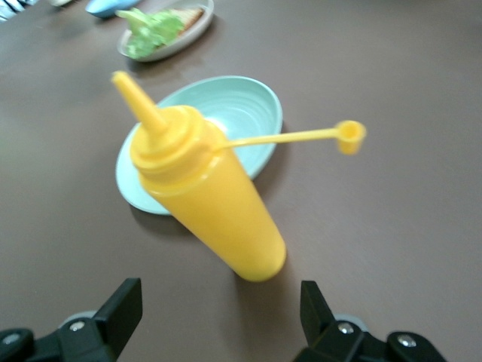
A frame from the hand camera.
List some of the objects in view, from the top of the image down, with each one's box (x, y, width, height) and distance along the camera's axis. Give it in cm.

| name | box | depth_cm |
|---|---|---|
| white plate | [117, 0, 97, 62] | 49.4 |
| green lettuce | [116, 8, 68, 51] | 49.9 |
| bread slice | [169, 8, 35, 27] | 53.8 |
| yellow squeeze bottle | [112, 72, 174, 209] | 11.6 |
| light blue oval plate | [116, 76, 166, 139] | 35.3 |

